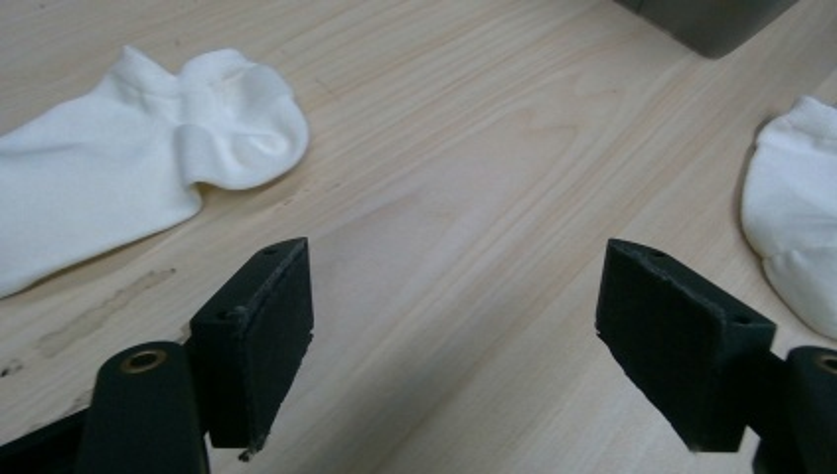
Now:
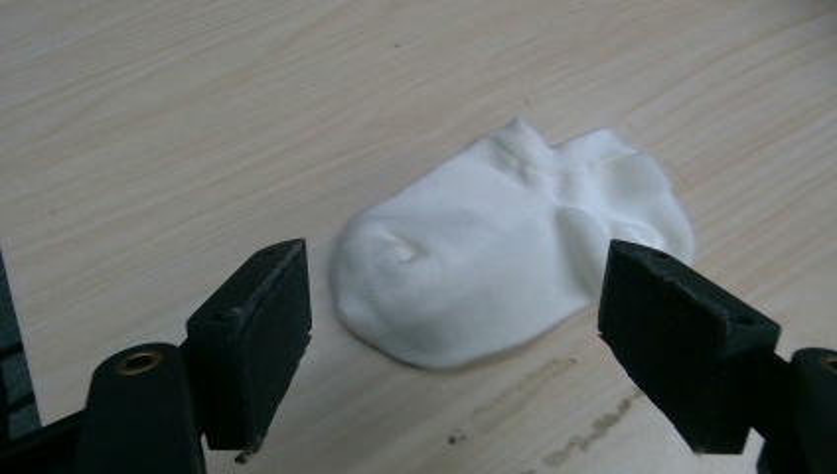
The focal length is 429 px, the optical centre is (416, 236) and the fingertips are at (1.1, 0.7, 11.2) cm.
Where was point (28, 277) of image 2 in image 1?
out of view
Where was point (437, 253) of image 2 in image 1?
out of view
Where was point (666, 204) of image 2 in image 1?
[285, 107]
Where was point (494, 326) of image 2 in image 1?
[59, 243]
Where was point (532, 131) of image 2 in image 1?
[143, 58]
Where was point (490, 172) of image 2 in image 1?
[113, 106]
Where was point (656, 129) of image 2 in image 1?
[311, 52]
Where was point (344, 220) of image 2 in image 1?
out of view
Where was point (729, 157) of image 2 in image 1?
[381, 67]
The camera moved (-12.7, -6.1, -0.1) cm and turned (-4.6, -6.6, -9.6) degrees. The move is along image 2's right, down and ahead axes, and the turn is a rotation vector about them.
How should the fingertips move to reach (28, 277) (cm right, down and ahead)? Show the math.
Same point in image 1: out of view, so can't triangulate
Depth ≈ 16.3 cm
Right of the camera ≈ -14.9 cm
Down from the camera ≈ 1.6 cm
Offset = (right, down, depth) - fingertips = (-14.9, 1.6, 16.3) - (1.1, 0.7, 11.2) = (-16.0, 0.9, 5.1) cm
Would closing now pinch that exact spot? no
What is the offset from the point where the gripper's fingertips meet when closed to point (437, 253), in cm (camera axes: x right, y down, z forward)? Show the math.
Same point in image 1: out of view, so can't triangulate
Depth ≈ 15.1 cm
Right of the camera = (x - centre x) * depth / focal length = (437 - 416) * 15.1 / 429 = 0.7 cm
Down from the camera = (y - centre y) * depth / focal length = (253 - 236) * 15.1 / 429 = 0.6 cm
Offset = (right, down, depth) - fingertips = (0.7, 0.6, 15.1) - (1.1, 0.7, 11.2) = (-0.4, -0.1, 3.9) cm
Would closing now pinch that exact spot? no
